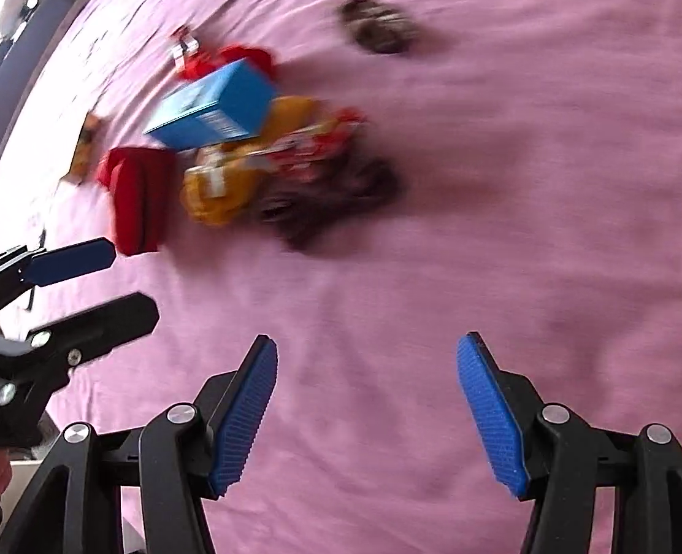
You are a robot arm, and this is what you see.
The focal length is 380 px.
Quick one: depth of the spot at pixel column 547, row 334?
20.4 cm.
Quick one: depth of the spot at pixel column 379, row 196?
25.3 cm.
Quick one: depth of the spot at pixel column 311, row 40?
33.5 cm.
Quick one: depth of the spot at pixel column 443, row 70?
26.4 cm.
